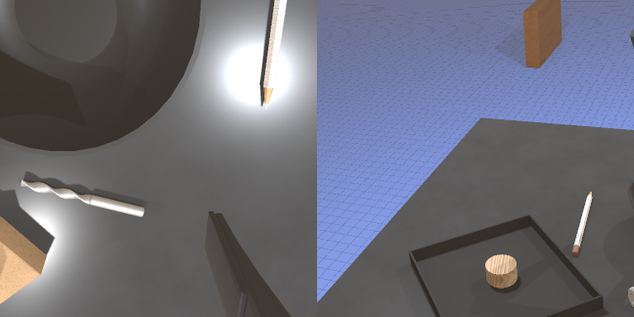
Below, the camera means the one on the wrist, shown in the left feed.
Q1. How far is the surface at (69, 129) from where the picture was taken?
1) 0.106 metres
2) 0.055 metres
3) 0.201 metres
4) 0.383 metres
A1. 3)

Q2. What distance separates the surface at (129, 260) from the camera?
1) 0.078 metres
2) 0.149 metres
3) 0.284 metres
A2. 3)

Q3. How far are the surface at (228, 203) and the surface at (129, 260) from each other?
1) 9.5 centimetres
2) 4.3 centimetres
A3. 1)

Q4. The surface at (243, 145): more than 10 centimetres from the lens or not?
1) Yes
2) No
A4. 1)

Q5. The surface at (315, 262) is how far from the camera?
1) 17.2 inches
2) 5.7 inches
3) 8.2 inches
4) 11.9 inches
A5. 4)

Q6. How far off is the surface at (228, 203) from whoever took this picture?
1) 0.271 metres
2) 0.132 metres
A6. 1)

